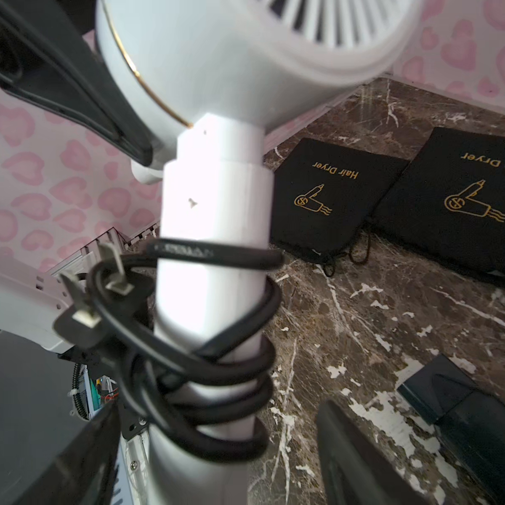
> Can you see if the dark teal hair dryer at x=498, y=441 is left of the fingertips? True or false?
false
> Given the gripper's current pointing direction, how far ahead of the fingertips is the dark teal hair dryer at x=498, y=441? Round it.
around 0.09 meters
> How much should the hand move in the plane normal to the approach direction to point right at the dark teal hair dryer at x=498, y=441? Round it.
0.24 meters to the right, then 0.15 meters down
